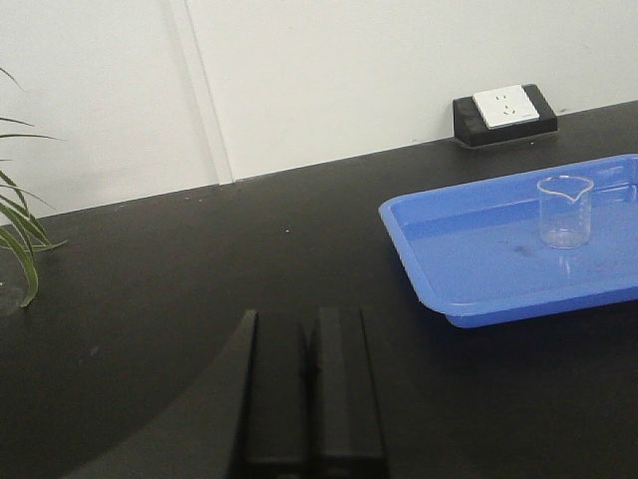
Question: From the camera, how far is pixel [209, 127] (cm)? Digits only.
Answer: 87.5

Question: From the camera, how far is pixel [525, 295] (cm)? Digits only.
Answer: 37.1

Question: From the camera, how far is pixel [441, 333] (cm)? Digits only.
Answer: 39.5

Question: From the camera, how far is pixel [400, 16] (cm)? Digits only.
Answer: 83.0

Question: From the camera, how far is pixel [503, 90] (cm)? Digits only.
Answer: 85.9

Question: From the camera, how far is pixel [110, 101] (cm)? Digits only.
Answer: 85.5

